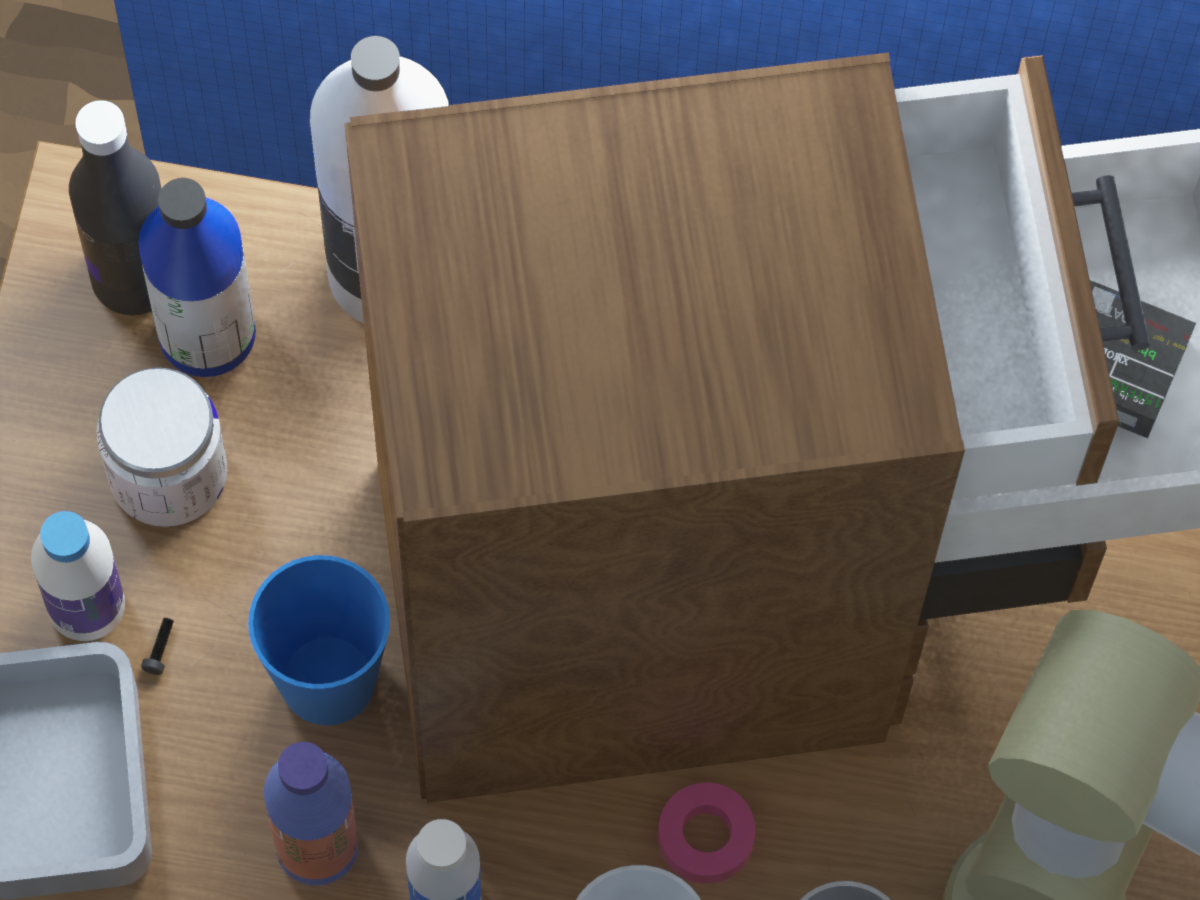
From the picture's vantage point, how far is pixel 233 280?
100.02 inches

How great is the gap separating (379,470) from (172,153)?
2.317ft

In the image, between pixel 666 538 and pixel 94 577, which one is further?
pixel 94 577

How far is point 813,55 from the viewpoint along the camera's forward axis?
283.6 centimetres

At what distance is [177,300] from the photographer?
2537mm

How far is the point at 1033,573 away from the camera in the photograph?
2324mm

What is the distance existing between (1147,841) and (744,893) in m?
0.295

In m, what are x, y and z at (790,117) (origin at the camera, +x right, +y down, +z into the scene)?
(0.106, -0.184, 2.165)

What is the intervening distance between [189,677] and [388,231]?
1.753ft

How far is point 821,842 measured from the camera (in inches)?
99.77

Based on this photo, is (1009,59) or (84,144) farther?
(1009,59)

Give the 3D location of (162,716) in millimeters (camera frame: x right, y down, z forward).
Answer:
(-287, 175, 2559)

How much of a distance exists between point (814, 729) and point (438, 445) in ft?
1.686

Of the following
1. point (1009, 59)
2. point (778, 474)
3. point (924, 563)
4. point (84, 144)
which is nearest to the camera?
point (778, 474)

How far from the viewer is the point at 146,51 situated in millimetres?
3022

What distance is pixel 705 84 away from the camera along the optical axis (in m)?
2.172

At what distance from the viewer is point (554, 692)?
236.8 cm

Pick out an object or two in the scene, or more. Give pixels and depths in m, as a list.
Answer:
- jar (161, 447): 2.526 m
- bolt (158, 649): 2.566 m
